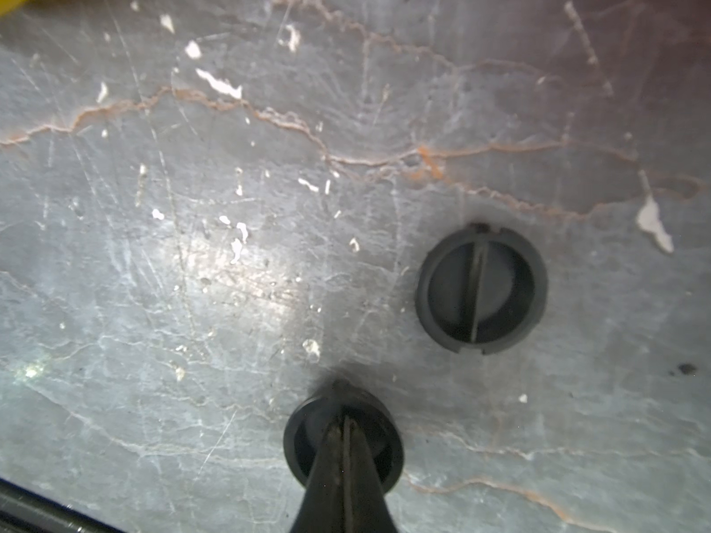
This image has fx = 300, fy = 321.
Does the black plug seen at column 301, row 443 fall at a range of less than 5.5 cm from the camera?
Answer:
no
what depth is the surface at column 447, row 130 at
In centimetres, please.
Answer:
around 8.2 cm
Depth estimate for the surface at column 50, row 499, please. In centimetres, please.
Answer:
around 12.2 cm
